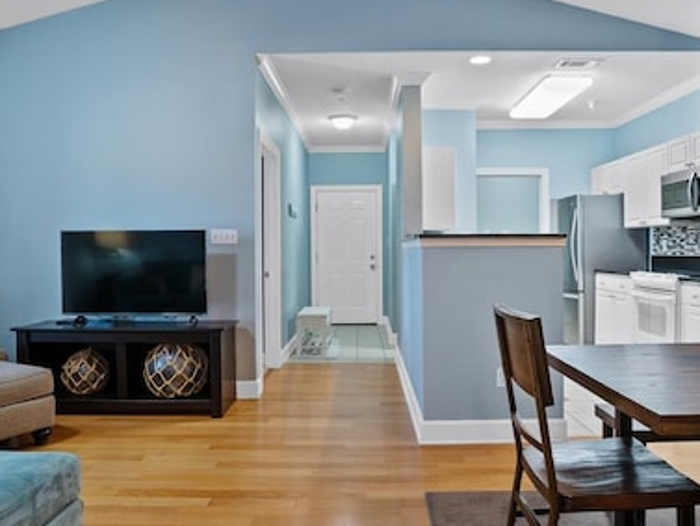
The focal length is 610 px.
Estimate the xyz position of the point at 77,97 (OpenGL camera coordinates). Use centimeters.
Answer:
(-199, 121, -447)

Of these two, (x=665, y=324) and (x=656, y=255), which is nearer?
(x=665, y=324)

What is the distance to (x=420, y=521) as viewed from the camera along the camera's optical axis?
8.19 ft

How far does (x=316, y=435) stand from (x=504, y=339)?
195 cm

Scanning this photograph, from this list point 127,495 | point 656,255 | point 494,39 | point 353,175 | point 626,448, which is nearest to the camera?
point 626,448

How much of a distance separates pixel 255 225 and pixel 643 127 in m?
4.21

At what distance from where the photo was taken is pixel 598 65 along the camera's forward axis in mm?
4573

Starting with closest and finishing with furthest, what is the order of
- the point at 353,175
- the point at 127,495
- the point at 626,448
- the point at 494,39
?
the point at 626,448 < the point at 127,495 < the point at 494,39 < the point at 353,175

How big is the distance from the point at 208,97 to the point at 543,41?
2425 millimetres

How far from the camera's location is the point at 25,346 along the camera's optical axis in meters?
4.08

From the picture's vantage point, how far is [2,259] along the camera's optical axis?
4.55m

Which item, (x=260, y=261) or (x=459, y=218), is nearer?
(x=260, y=261)

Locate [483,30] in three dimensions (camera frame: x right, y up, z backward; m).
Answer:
(0.94, 1.64, -4.24)

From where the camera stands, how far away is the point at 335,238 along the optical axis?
842 cm

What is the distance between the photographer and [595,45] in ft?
13.9

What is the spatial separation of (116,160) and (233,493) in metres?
2.71

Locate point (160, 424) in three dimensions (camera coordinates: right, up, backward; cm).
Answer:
(-120, -103, -392)

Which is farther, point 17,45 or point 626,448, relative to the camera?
point 17,45

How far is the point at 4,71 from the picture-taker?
14.8 feet

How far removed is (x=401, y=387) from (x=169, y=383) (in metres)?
1.74

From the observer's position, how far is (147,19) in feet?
14.5

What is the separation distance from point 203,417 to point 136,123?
215 cm

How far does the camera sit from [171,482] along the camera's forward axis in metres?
2.96
